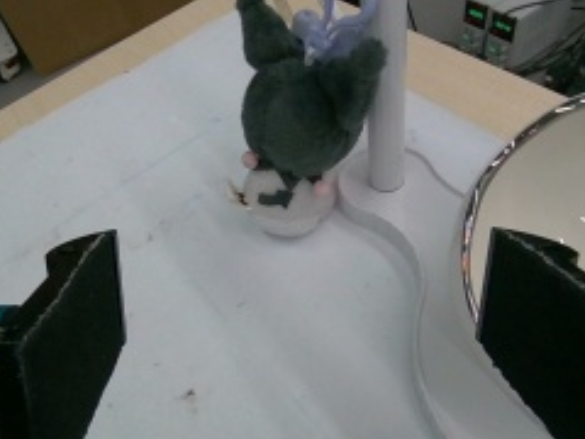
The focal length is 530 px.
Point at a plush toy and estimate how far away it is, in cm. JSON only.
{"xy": [308, 98], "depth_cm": 24.7}
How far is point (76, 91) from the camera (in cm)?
49.7
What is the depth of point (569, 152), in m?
0.210
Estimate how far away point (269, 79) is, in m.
0.256
